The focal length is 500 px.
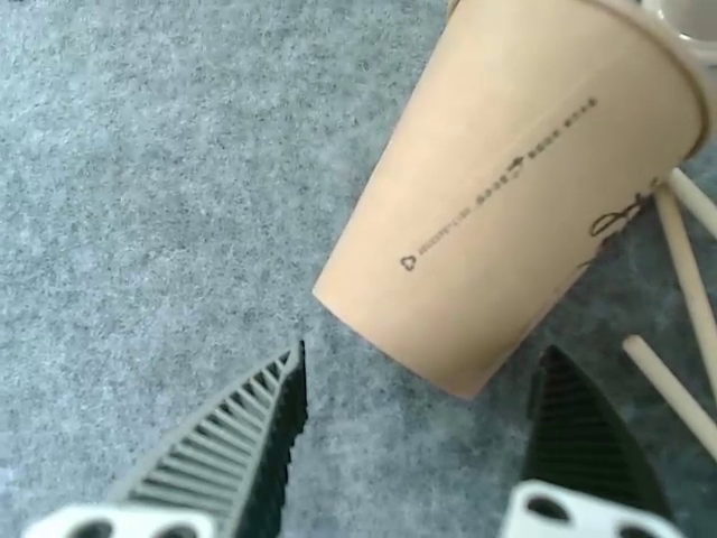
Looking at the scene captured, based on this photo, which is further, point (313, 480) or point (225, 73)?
point (225, 73)

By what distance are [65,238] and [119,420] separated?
77 millimetres

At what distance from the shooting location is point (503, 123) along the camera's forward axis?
4.05 inches

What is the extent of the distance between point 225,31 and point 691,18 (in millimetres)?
166

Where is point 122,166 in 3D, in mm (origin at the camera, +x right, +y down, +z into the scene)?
(-94, -42, 203)

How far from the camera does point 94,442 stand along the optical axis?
0.177 metres

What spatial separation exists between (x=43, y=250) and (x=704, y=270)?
23.2 cm

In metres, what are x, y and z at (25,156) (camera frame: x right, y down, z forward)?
(-0.142, -0.049, 0.216)

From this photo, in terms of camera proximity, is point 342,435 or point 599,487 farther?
point 342,435

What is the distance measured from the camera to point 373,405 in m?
0.157

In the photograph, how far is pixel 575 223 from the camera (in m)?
0.107

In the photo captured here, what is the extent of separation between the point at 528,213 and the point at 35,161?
0.206 m

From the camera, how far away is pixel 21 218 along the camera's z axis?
209 mm

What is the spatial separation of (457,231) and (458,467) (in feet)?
0.253

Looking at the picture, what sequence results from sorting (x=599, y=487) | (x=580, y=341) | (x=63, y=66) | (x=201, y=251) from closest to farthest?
(x=599, y=487) < (x=580, y=341) < (x=201, y=251) < (x=63, y=66)

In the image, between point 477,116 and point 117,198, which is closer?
point 477,116

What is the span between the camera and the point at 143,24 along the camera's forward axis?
219 mm

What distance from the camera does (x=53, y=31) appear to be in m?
0.231

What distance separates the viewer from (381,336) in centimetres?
11.5

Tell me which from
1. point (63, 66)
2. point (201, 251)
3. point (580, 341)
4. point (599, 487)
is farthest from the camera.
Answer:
point (63, 66)

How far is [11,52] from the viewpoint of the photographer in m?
0.235

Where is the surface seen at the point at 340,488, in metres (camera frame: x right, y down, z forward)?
(-0.005, 0.066, 0.154)

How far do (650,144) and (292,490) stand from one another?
0.134 metres
